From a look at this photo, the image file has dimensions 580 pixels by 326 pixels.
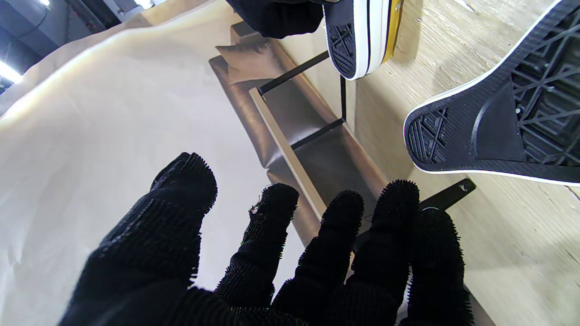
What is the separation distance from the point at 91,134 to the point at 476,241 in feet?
2.793

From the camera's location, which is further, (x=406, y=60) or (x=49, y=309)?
(x=49, y=309)

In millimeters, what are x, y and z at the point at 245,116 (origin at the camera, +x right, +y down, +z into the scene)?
(-99, -148, 650)

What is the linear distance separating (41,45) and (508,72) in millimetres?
3731

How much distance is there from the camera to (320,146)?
23.27 inches

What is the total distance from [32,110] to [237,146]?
61.2cm

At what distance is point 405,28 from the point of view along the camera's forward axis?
0.244 meters

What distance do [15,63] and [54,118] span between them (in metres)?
2.796

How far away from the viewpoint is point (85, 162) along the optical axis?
630 mm

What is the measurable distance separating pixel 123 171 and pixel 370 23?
63.4 cm

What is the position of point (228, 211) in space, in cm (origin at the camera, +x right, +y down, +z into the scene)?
(-12.8, 8.9, 57.7)

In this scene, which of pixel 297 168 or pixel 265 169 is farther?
pixel 265 169

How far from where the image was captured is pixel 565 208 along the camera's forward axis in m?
0.179

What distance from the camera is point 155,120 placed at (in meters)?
0.661

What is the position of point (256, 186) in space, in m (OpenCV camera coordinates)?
(-0.064, 0.033, 0.589)

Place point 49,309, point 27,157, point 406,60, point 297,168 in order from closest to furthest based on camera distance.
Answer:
point 406,60, point 297,168, point 49,309, point 27,157

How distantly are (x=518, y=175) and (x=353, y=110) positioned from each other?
0.365m

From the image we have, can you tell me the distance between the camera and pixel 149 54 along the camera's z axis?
0.730m

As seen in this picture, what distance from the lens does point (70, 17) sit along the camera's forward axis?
2.590m

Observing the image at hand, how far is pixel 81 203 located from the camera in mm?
593

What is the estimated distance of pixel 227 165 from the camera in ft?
2.003

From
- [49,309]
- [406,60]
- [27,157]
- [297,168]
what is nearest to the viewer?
[406,60]

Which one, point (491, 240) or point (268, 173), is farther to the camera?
point (268, 173)
